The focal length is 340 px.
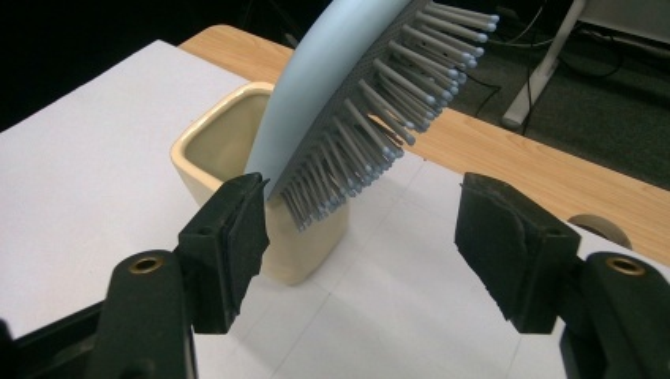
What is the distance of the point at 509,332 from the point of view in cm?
22.4

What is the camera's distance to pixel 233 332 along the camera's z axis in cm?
23.4

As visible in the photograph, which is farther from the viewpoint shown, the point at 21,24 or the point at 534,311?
the point at 21,24

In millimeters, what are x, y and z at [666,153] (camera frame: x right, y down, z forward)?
(1132, -121, 1166)

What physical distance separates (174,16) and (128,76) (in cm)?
89.6

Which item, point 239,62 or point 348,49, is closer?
point 348,49

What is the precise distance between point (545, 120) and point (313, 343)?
1375mm

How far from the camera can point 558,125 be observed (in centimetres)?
126.4

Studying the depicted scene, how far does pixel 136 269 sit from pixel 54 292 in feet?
0.867

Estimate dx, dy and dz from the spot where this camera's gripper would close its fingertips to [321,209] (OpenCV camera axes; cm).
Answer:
(-1.3, 0.0, 0.3)

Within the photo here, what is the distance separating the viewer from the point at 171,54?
1.443 feet

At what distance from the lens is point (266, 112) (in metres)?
0.096

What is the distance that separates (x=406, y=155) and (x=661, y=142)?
1394 millimetres

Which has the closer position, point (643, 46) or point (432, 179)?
point (432, 179)

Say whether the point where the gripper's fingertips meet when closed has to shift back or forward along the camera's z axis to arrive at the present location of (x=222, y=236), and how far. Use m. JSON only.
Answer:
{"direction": "back", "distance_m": 0.039}

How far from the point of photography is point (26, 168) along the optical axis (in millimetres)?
335

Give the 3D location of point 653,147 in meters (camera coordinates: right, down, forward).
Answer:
(1.106, -0.145, 1.184)

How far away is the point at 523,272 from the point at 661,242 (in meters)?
0.301

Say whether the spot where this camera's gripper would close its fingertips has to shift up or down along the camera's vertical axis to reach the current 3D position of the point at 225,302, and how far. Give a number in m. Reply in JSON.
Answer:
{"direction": "down", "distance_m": 0.018}

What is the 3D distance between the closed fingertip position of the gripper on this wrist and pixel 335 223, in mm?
125

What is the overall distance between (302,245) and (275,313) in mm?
67

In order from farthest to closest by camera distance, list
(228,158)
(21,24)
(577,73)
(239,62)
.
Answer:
1. (577,73)
2. (21,24)
3. (239,62)
4. (228,158)

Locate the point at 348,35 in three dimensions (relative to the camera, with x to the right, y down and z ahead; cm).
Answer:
(0.3, -3.4, 7.5)

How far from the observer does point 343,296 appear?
0.245m

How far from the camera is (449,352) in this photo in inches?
8.61

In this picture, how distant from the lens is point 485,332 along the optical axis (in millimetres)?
225

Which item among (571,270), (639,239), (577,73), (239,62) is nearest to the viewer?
(571,270)
